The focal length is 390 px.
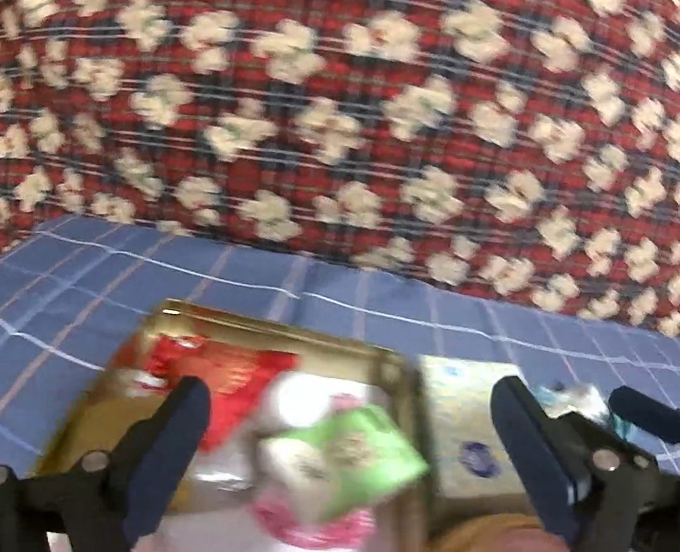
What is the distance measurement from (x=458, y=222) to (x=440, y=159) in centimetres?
8.6

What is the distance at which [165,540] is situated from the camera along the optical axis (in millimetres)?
140

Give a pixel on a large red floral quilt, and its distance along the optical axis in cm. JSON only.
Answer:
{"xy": [360, 64], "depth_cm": 36.8}

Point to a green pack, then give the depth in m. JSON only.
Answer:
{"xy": [360, 451], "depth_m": 0.175}

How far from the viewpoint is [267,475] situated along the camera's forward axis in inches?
6.65

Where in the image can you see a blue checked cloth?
(12, 311)

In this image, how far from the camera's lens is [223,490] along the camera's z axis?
17.7cm

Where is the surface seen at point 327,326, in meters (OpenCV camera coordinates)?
(-0.013, 0.050, 0.383)

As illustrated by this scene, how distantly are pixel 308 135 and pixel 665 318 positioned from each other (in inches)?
27.18

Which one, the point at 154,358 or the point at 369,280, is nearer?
the point at 154,358

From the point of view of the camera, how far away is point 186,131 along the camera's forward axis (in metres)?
0.410

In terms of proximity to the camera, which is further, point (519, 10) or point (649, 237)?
point (649, 237)

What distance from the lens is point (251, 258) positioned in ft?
1.543

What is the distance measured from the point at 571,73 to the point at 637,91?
0.123 meters

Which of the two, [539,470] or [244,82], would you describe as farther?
[244,82]

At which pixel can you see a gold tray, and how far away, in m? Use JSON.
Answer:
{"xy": [402, 368], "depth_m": 0.272}

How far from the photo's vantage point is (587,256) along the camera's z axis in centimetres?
49.0

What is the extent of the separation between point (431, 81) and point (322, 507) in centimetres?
40.0

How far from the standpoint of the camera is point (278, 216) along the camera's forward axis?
46.7 cm

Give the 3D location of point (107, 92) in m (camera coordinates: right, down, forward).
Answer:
(-0.291, -0.227, 0.380)

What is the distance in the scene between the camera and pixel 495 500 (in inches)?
7.21
